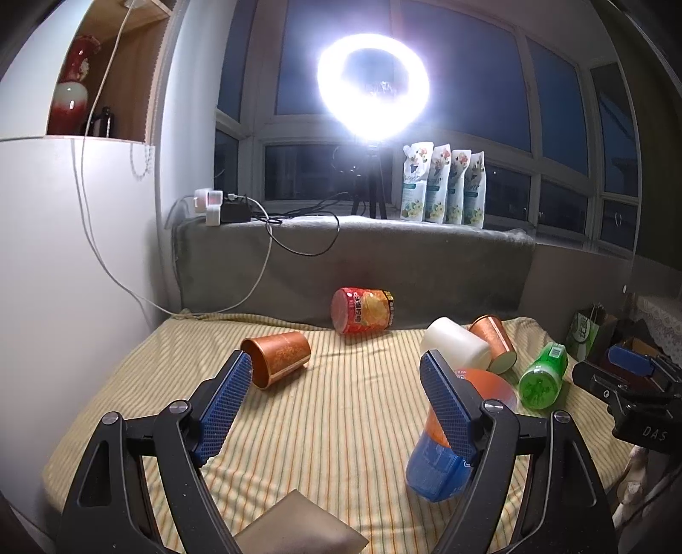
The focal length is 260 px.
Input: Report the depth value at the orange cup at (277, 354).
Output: 0.323 m
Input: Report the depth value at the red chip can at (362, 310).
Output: 0.447 m
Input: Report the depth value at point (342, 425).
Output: 0.277 m
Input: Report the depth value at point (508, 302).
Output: 0.556 m
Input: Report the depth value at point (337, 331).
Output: 0.483 m
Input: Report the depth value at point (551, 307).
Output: 0.562 m
